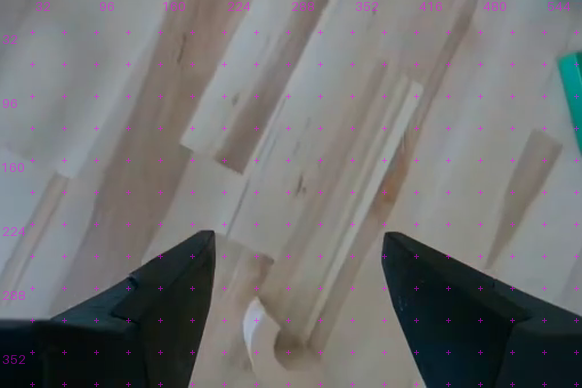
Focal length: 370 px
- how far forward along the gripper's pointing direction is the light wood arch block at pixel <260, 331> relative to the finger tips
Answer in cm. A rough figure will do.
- Something like 8 cm.
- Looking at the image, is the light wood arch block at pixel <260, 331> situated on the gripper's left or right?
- My answer: left.
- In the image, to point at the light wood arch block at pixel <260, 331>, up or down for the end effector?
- Camera frame says down.
